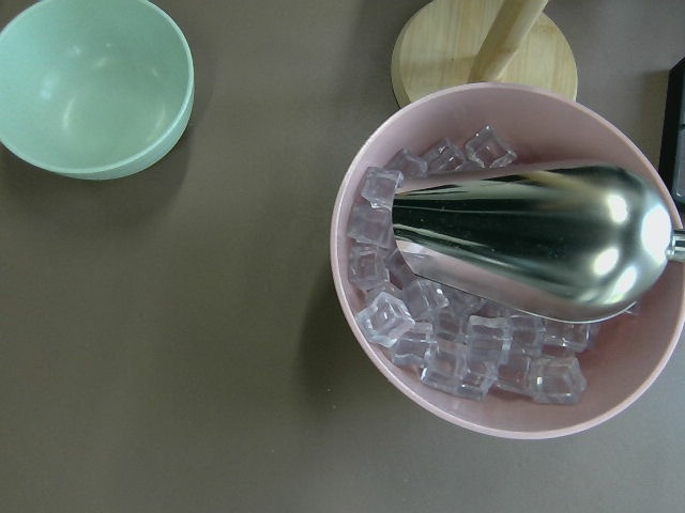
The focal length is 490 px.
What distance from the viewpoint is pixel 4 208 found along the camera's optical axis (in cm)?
35.4

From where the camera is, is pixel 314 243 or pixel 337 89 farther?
pixel 337 89

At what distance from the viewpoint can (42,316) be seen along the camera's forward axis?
339 mm

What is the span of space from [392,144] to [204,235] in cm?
15.2

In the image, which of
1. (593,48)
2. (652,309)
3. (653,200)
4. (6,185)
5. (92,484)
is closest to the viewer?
(653,200)

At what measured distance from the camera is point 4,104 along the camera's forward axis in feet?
1.06

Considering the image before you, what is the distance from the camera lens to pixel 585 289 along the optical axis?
0.26 meters

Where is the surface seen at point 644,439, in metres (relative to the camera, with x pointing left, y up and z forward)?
(-0.210, -0.129, 0.344)

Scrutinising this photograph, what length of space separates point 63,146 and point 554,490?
415mm

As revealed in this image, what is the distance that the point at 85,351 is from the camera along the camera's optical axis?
0.34 metres

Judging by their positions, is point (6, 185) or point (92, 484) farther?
point (6, 185)

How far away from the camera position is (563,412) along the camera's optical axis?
0.27 meters

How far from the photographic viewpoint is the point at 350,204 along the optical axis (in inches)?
11.41

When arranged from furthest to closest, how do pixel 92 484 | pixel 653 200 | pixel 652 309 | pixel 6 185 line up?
pixel 6 185 → pixel 92 484 → pixel 652 309 → pixel 653 200

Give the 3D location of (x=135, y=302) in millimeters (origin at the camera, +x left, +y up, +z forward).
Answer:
(145, -33, 344)

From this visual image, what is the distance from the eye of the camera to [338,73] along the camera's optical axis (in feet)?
1.29

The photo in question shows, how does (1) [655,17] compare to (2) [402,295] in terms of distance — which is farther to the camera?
(1) [655,17]

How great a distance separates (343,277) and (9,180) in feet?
0.88

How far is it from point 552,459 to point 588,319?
0.408 ft

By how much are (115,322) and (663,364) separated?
0.34 m

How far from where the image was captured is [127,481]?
319 mm

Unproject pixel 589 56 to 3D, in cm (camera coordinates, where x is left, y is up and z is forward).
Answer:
(-20.5, 16.6, 41.2)

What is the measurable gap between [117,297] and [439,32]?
317 millimetres
